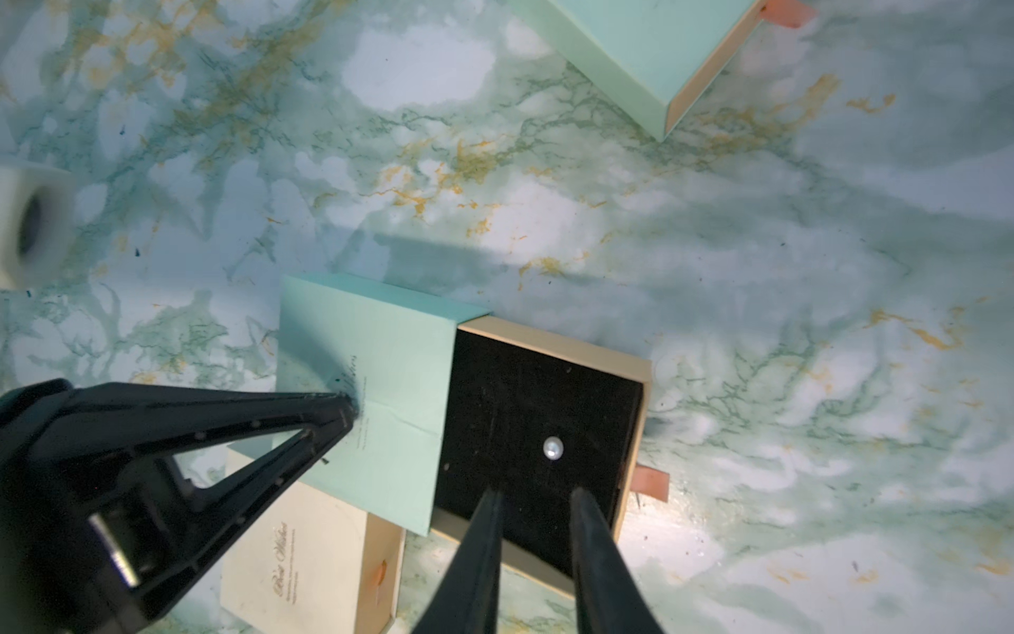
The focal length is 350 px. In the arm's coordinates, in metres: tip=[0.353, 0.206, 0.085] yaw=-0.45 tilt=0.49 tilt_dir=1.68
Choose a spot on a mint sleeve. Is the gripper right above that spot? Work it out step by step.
Mint sleeve: pixel (378, 384)
Where the gripper would land: (561, 439)
Error right in the image ~ -0.080 m
Error up in the image ~ 0.017 m
Image right, in the arm's axes = (cos(yaw), sin(yaw)) = (cos(-0.45), sin(-0.45)) = (0.900, -0.435)
Image up, in the arm's axes = (-sin(yaw), cos(yaw)) = (0.435, 0.900)
Move = error right * image right + error up * image up = -0.080 * (0.900, -0.435) + 0.017 * (0.435, 0.900) = (-0.065, 0.050) m
Goal = tip + move = (0.353, 0.206) + (-0.065, 0.050) = (0.288, 0.256) m
Distance to move = sqrt((-0.065)**2 + 0.050**2) = 0.082 m
Lined up (within 0.02 m)? 0.082 >= 0.02, so no
